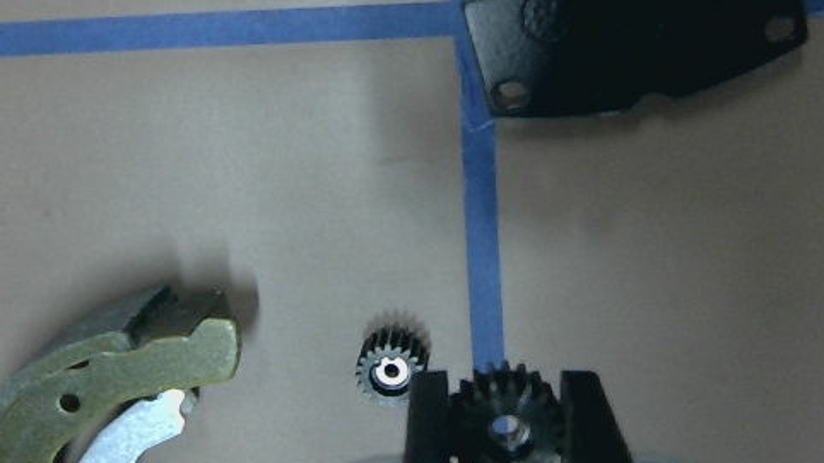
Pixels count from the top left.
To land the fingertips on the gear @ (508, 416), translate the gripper 0.000 m right, 0.007 m up and 0.012 m back.
